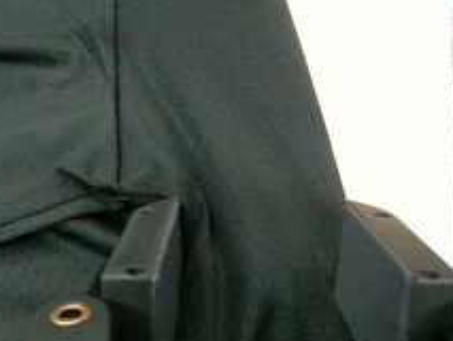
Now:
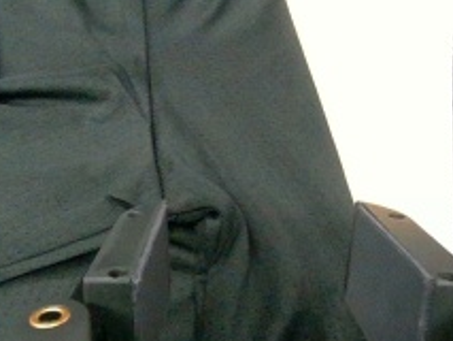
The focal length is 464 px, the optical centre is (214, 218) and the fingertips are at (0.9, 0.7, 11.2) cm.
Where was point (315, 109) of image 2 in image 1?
[301, 75]
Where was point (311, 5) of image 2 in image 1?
out of view
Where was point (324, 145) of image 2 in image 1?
[309, 115]
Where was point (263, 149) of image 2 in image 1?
[239, 118]
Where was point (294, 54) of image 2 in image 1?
[280, 14]
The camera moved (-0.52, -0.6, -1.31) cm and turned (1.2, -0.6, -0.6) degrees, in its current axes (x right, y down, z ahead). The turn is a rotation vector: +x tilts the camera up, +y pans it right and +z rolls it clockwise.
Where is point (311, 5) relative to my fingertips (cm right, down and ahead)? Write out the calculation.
Same point in image 1: out of view, so can't triangulate
Estimated depth: about 19.5 cm
Right of the camera = (x - centre x) * depth / focal length = (311 - 214) * 19.5 / 464 = 4.1 cm
Down from the camera = (y - centre y) * depth / focal length = (5 - 218) * 19.5 / 464 = -9.0 cm
From the fingertips = (right, down, depth) - fingertips = (4.1, -9.0, 19.5) - (0.9, 0.7, 11.2) = (3.2, -9.7, 8.3) cm
Between the fingers? no
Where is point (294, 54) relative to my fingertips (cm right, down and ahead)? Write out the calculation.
Same point in image 1: (280, 14)
Lens distortion: small
With the camera's turn undone = (280, 14) rotated by (-1.2, 0.6, 0.6) degrees = (286, 26)
Disparity in y = 26 - 54 = -28 px
Pixels from centre = 26 - 218 = -192 px
Depth = (focal length * move down - pixels from centre * move ahead) / disparity = (464 * (-0.6) - (-192) * (-1.31)) / (-28) = (-278.4 - 251.52) / (-28) = -529.92 / (-28) = 18.9 cm
Right of the camera = (x - centre x) * depth / focal length = (294 - 214) * 18.9 / 464 = 3.3 cm
Down from the camera = (y - centre y) * depth / focal length = (54 - 218) * 18.9 / 464 = -6.7 cm
From the fingertips = (right, down, depth) - fingertips = (3.3, -6.7, 18.9) - (0.9, 0.7, 11.2) = (2.4, -7.4, 7.7) cm
Between the fingers? no
